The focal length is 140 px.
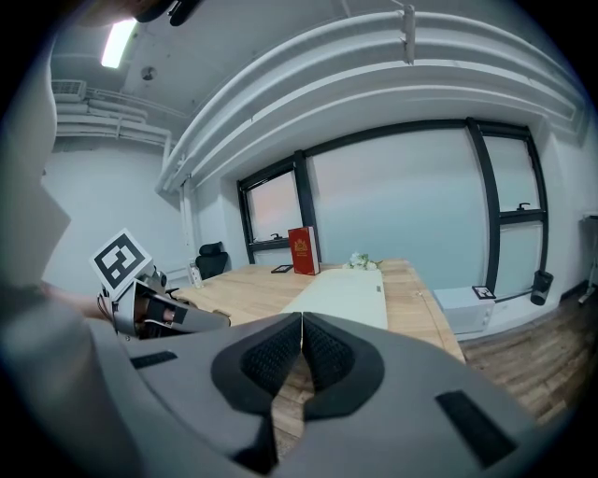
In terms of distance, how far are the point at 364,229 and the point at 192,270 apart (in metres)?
1.373

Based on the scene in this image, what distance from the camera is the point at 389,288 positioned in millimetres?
461

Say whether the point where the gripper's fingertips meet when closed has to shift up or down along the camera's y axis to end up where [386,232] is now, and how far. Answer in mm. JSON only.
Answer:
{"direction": "up", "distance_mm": 131}

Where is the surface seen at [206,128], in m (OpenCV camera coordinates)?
(-1.253, -1.483, 1.331)

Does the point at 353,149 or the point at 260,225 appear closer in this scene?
the point at 353,149

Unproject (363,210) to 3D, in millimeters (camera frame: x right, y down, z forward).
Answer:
(533, -278, 1172)

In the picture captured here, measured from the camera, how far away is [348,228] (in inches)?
49.36

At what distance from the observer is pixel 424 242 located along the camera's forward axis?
0.964 metres

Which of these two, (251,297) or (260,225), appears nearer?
(251,297)

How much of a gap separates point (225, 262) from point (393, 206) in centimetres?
179.2

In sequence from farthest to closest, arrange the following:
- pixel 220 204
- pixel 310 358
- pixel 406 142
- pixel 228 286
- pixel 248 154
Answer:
pixel 220 204, pixel 248 154, pixel 406 142, pixel 228 286, pixel 310 358

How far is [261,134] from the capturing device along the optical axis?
1.174 m

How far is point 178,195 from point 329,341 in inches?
110.23

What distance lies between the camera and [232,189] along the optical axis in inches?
64.08

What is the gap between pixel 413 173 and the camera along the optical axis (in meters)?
0.924

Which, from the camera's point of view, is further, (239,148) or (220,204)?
(220,204)

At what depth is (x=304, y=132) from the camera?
998 mm

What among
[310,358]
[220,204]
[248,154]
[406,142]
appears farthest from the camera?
[220,204]

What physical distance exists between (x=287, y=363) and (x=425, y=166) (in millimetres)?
1474

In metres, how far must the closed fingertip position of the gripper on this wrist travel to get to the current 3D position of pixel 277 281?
0.694

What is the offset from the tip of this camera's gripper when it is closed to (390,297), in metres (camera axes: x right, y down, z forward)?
(0.293, 0.127, 0.295)

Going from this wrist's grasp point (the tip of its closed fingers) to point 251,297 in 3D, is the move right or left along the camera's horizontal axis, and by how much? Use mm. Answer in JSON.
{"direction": "left", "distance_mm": 221}

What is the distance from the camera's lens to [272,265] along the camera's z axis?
1.169 metres

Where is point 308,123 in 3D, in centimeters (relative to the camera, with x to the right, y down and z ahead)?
(5.2, -95.9, 94.8)

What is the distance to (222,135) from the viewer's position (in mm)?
1019

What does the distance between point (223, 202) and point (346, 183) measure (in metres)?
1.371

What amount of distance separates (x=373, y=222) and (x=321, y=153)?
2.712 ft
